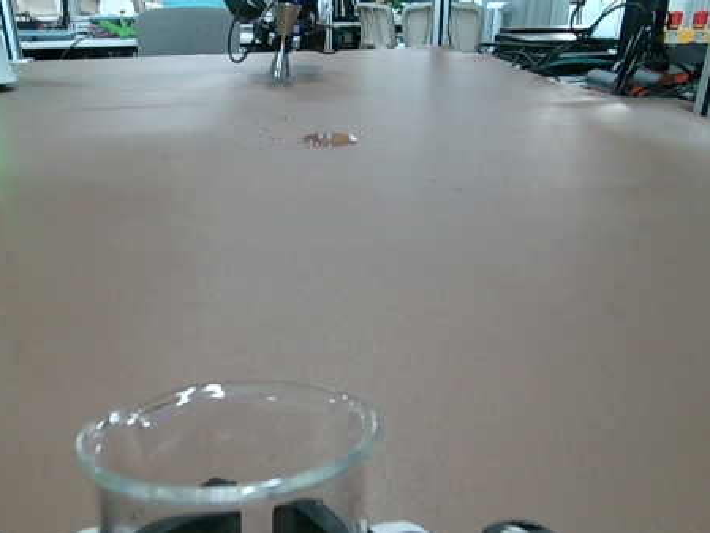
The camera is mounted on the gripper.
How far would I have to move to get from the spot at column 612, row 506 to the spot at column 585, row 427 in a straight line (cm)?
4 cm

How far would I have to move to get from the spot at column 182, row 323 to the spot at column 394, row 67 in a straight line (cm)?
108 cm

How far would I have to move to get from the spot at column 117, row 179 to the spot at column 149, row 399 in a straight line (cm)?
32 cm

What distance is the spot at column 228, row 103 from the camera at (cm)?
85 cm

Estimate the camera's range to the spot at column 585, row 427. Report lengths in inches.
9 in

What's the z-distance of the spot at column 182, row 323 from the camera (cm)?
28 cm

